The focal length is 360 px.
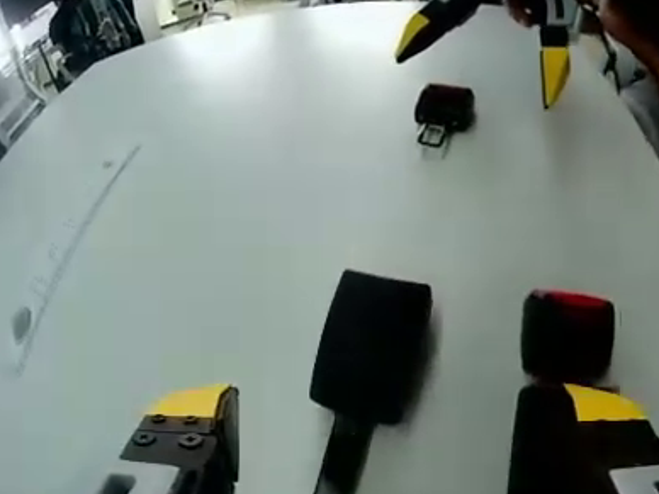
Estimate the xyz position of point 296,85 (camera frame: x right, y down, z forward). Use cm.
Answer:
(-4.3, -18.1, 38.0)

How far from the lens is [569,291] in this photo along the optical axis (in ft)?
0.604

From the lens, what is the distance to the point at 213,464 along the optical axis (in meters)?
0.069

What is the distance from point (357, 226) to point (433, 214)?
5.3 centimetres

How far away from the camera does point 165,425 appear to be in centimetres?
8.0

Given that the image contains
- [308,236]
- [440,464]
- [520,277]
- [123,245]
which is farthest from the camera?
[123,245]

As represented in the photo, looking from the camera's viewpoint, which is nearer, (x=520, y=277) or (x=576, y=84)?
(x=520, y=277)

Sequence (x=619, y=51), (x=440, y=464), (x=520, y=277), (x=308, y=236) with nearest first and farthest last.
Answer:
(x=440, y=464), (x=520, y=277), (x=308, y=236), (x=619, y=51)

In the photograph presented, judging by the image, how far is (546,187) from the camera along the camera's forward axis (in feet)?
0.763

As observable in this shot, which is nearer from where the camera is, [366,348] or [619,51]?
[366,348]

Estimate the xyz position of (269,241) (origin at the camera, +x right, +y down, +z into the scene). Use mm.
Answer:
(-43, -3, 252)

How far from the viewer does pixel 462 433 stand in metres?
0.156

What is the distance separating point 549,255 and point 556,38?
0.161 meters

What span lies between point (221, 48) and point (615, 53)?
83.5cm

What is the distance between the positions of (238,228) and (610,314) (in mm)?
250

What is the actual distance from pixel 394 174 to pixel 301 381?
16.6 centimetres

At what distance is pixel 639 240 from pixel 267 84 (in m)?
0.413

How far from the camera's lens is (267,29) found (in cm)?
53.4

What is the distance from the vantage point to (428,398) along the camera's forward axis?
171mm

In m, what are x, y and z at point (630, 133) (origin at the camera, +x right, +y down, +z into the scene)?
(0.294, -0.109, 0.249)

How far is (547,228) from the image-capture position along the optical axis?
213mm

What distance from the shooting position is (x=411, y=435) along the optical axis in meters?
0.162

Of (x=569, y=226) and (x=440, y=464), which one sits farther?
(x=569, y=226)
